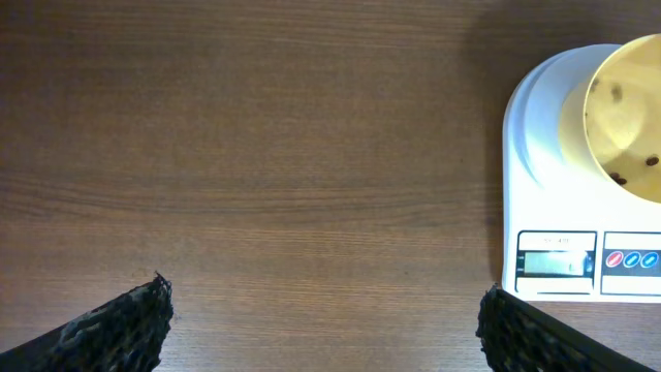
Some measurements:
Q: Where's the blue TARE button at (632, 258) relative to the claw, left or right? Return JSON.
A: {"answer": "right"}
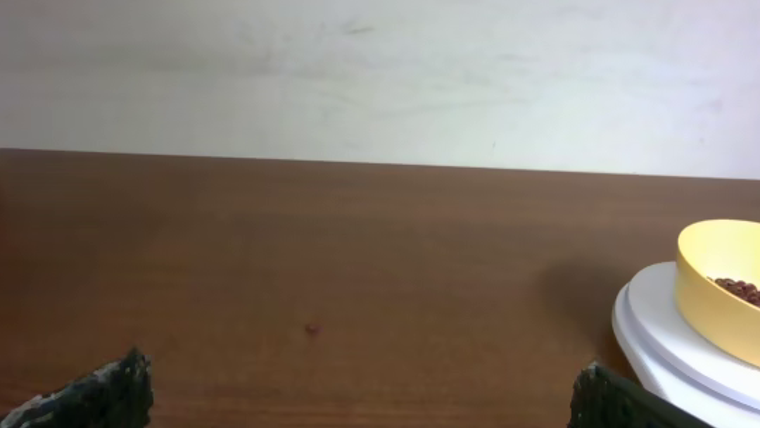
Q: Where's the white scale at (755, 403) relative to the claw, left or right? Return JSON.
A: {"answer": "right"}
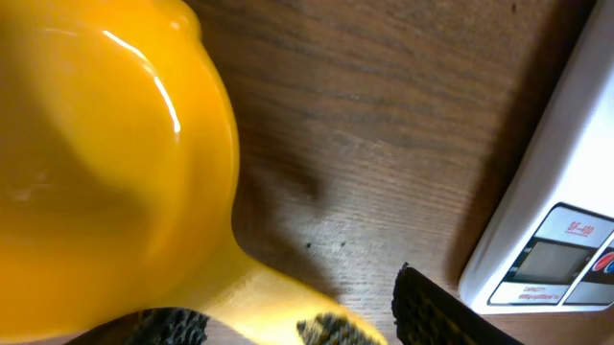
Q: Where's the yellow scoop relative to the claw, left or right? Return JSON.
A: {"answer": "left"}
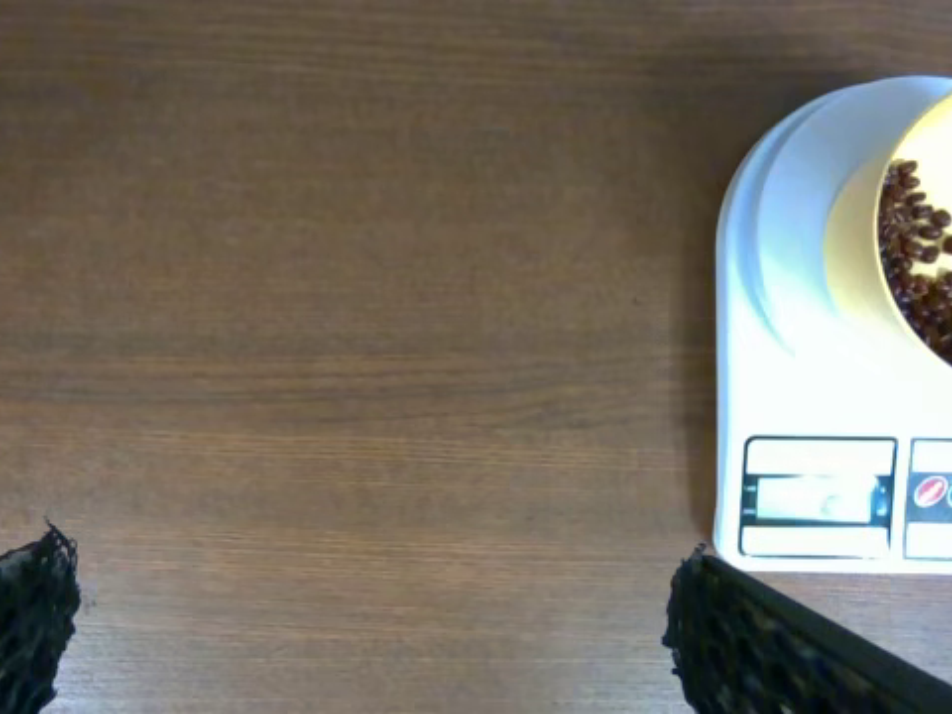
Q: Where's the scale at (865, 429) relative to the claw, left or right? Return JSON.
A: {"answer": "right"}
